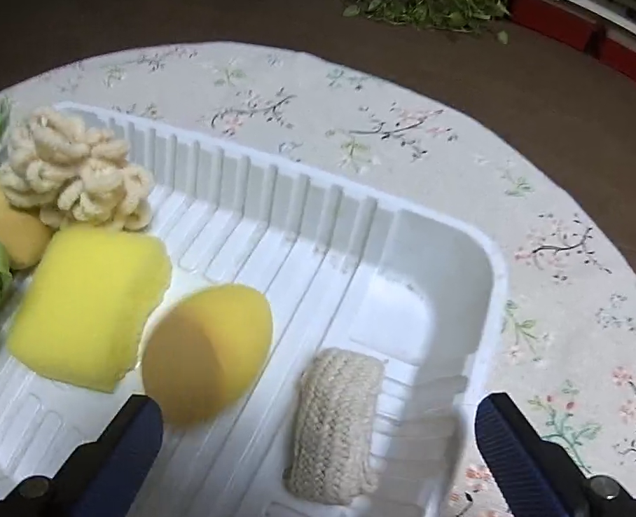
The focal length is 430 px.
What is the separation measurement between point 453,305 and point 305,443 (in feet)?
0.269

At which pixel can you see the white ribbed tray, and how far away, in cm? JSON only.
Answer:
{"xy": [450, 244], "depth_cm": 17.3}

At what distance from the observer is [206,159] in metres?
0.198

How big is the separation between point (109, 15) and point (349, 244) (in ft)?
5.903

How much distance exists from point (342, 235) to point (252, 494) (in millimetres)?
115

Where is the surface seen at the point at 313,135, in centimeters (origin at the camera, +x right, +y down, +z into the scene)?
(-0.3, -7.1, 24.3)

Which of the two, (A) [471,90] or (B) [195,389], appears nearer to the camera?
(B) [195,389]

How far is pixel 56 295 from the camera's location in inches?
5.90

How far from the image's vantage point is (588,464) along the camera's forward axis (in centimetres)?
14.0

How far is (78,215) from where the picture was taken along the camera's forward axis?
0.166 metres

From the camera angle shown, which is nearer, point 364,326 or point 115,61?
point 364,326

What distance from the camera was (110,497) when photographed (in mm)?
70

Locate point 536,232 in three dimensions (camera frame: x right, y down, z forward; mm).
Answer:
(116, -15, 207)

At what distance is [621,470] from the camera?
137 millimetres

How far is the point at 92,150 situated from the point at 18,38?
6.585 feet

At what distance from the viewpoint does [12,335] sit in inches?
5.58

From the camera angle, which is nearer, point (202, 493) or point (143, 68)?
point (202, 493)

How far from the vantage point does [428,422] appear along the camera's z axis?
137 mm

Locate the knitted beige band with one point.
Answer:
[334,426]

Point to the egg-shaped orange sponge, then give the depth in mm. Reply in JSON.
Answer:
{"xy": [208, 346], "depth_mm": 140}
